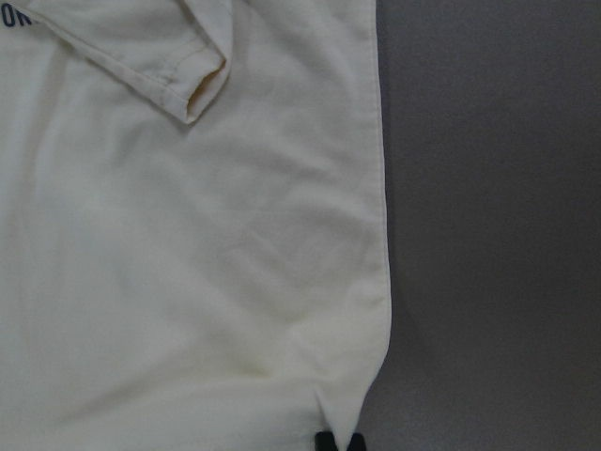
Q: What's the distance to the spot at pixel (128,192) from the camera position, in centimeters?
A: approximately 20.3 cm
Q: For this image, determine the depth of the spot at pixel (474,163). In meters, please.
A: approximately 0.193 m
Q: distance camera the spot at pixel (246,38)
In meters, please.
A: approximately 0.193 m
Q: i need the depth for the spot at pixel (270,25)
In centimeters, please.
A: approximately 19.2 cm
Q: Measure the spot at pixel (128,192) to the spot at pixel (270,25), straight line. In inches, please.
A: approximately 3.9 in
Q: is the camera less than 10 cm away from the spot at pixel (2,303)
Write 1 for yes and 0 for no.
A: 0
